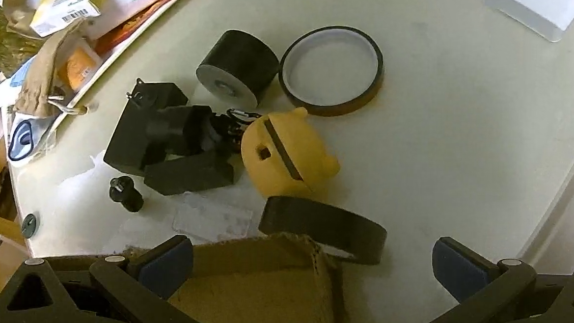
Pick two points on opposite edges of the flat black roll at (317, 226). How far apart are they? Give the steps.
True size ≈ 6.7 cm
Endpoints: (263, 209), (383, 247)
Apparent size = √((383 − 263)² + (247 − 209)²) = 126 px
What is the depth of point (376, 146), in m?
0.269
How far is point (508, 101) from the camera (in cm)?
25.5
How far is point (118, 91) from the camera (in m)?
0.382
